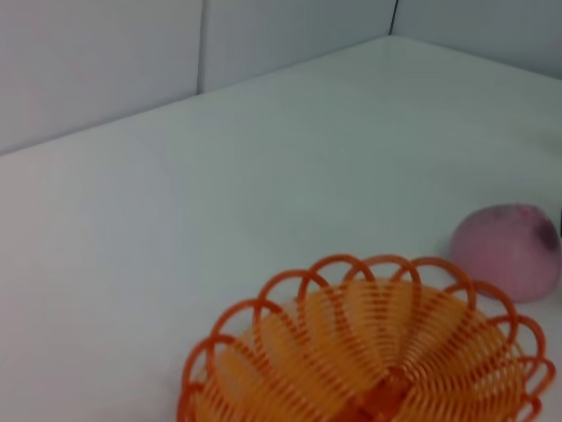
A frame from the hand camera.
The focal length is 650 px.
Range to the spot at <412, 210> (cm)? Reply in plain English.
Looks like 45.8 cm.

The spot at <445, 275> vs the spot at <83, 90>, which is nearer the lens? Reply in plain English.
Pretty sure it's the spot at <445, 275>.

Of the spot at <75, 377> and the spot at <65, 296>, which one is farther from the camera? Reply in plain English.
The spot at <65, 296> is more distant.

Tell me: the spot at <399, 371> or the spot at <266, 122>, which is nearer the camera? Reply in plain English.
Closer: the spot at <399, 371>

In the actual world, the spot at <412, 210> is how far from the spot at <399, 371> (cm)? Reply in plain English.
Around 17.3 cm.

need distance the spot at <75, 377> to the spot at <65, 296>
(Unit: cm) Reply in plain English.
Just about 5.8 cm.

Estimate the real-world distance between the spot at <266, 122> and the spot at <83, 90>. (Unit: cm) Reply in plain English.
The distance is about 15.3 cm.

